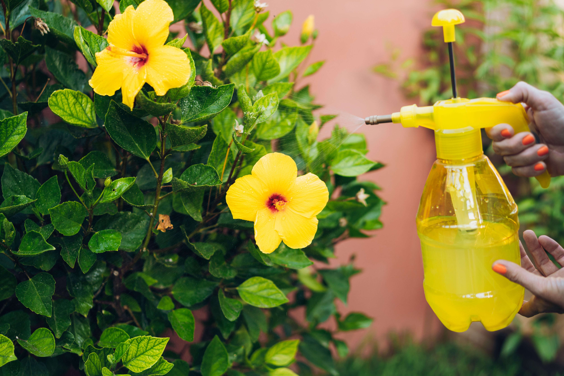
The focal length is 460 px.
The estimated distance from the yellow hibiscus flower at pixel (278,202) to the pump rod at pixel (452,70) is 10.7 inches.
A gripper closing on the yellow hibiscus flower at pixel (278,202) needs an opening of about 4.0 inches.
